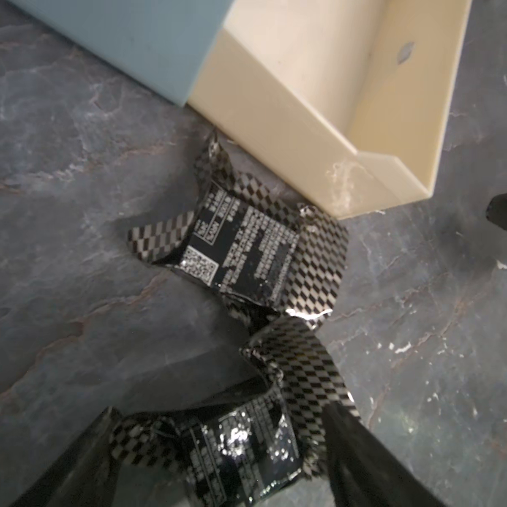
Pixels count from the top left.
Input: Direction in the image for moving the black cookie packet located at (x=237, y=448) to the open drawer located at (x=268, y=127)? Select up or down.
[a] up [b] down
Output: [a] up
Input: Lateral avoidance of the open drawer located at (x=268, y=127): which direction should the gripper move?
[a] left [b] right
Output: [a] left
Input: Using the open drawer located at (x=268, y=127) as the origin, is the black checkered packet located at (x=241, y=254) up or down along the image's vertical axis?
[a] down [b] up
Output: [a] down
